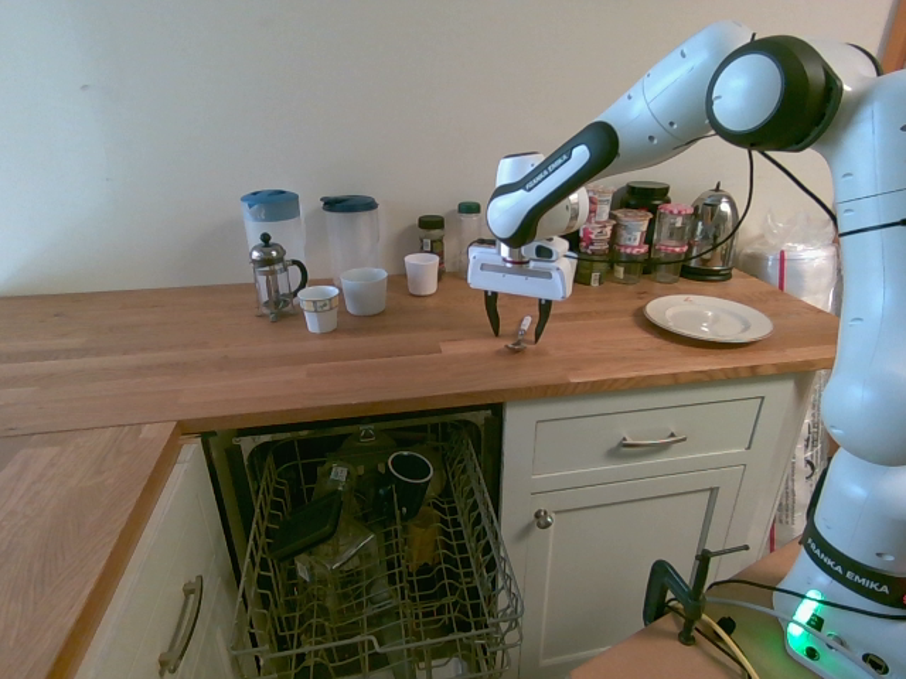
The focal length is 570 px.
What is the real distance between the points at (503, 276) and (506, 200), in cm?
22.8
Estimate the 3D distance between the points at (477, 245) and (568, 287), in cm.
19.1
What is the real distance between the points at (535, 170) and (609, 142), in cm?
11.8
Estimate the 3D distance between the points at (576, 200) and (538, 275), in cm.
17.1
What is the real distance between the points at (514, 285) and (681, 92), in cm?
46.6
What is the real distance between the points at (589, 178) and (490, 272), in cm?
33.9
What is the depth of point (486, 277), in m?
1.082
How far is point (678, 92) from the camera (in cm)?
66.0
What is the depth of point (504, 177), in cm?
96.2
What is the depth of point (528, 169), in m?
0.942
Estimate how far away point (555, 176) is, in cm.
78.8
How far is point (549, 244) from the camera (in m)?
0.999
